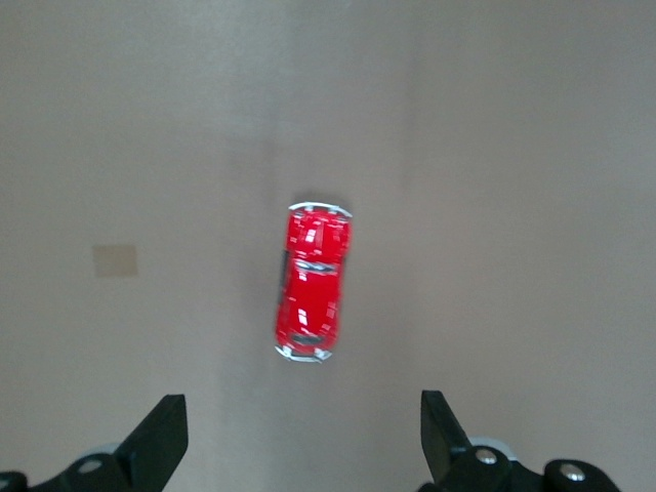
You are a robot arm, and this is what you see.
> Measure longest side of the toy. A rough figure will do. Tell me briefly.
116 millimeters end to end.
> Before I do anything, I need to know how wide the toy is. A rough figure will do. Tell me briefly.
I'd estimate 41 millimeters.
